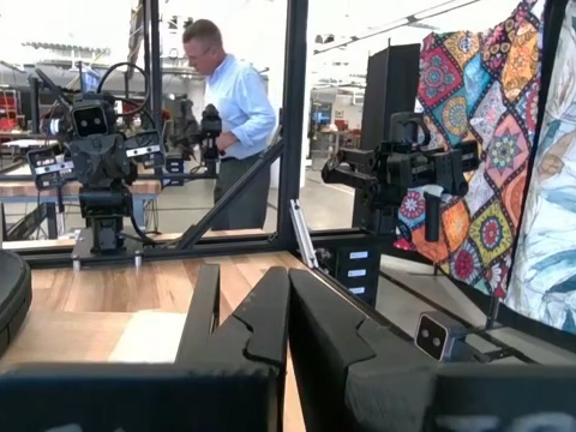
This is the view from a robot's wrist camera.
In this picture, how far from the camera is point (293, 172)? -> Around 791 millimeters
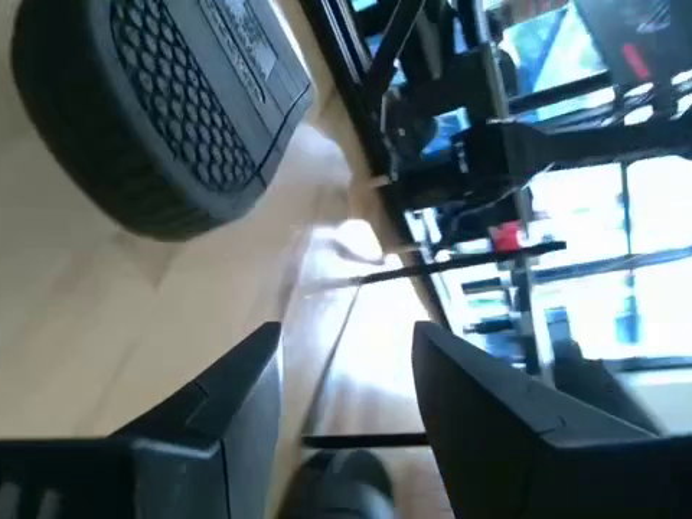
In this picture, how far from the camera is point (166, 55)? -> Around 115 millimeters
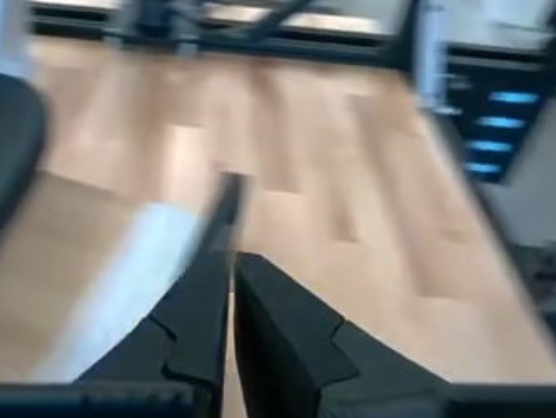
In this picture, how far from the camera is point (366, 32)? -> Around 831 millimeters
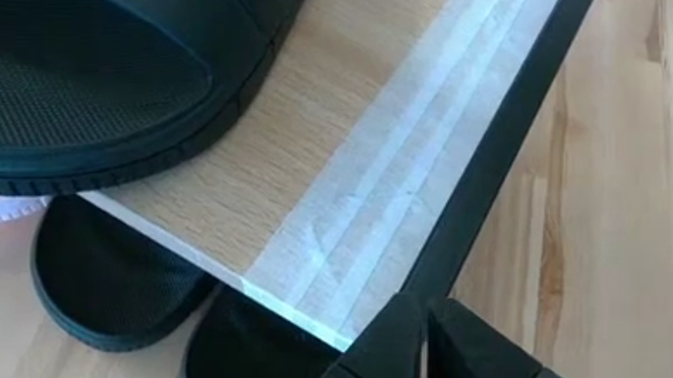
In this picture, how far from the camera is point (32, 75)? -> Around 174 millimeters
